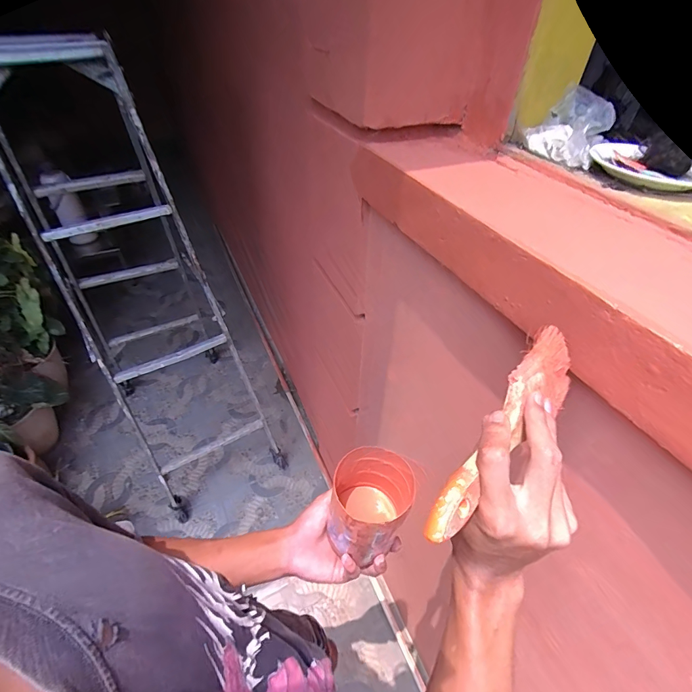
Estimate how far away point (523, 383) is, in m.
0.268
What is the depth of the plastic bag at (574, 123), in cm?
50.3
